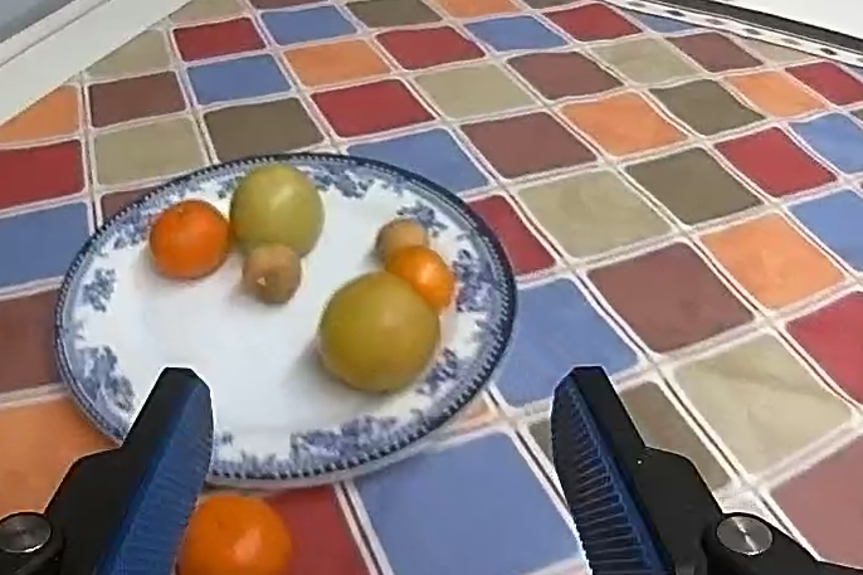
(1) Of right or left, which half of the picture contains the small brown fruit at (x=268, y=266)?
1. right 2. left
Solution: 2
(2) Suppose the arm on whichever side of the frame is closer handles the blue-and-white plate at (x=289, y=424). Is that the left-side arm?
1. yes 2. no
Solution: 1
